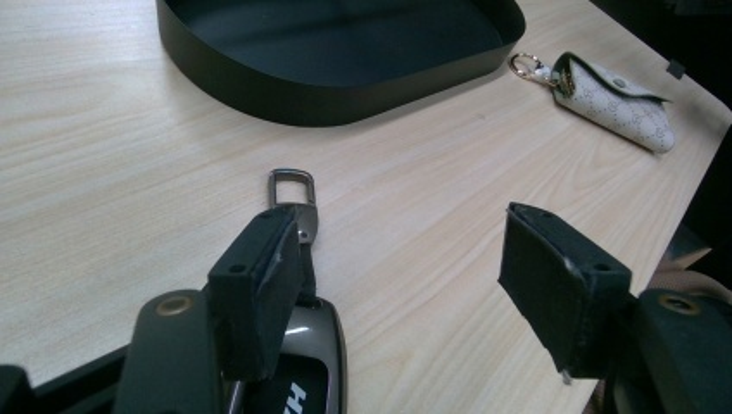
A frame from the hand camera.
How far away does the car key at (x=302, y=345) sit from the point where this was shot? Measure in centimeters. Answer: 12.6 centimetres.
Check: the spot at (x=377, y=371) nearer than 34 centimetres to camera? Answer: Yes.
Please compare the spot at (x=518, y=164) and the spot at (x=634, y=371) and say which is nearer to the camera. Answer: The spot at (x=634, y=371).
How much distance separates the camera from the spot at (x=12, y=123)? Measure in centimeters. Answer: 15.3 centimetres.
